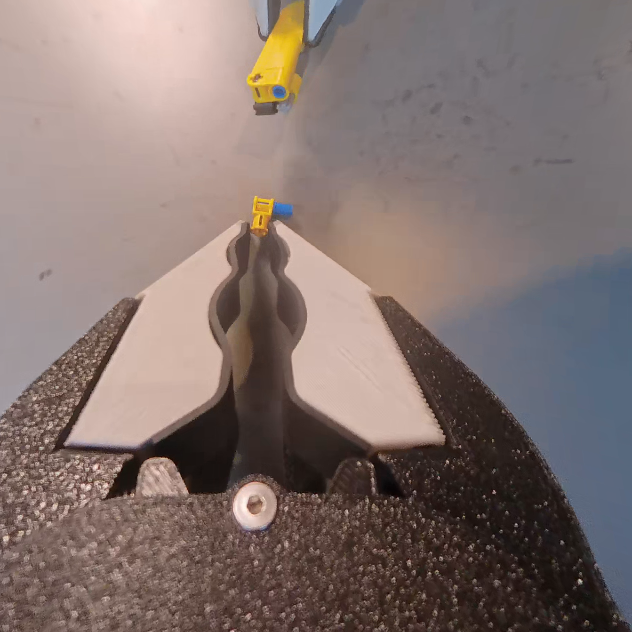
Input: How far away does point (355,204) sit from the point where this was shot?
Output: The camera is 15.6cm from point (355,204).
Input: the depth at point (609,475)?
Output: Around 15.5cm.
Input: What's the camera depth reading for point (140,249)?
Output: 14.4cm.
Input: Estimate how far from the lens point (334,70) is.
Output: 16.2cm or so.
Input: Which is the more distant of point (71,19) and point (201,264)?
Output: The farther one is point (71,19).
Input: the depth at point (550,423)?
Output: It's 15.4cm away.
